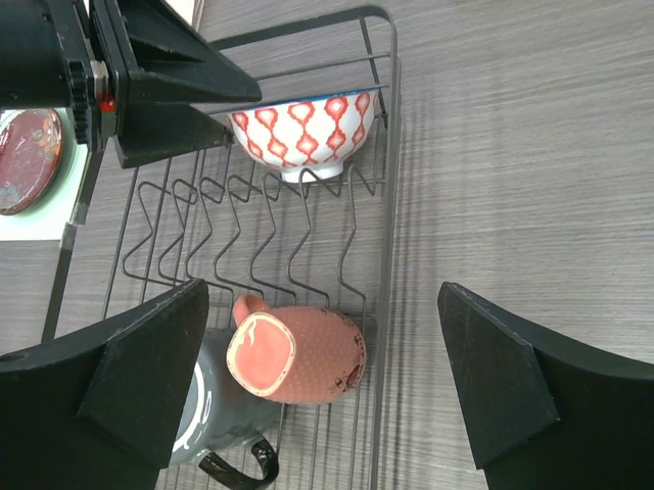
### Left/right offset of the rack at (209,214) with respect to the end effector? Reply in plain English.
0.12 meters to the left to line up with the rack at (209,214).

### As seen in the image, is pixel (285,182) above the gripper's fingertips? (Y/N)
Y.

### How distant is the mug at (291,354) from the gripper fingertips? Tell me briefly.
About 0.08 meters straight-line.

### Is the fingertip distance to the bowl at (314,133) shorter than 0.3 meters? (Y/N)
Y.

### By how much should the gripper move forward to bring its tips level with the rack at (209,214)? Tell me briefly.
Roughly 0.20 meters.

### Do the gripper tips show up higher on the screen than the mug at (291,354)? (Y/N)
Y.

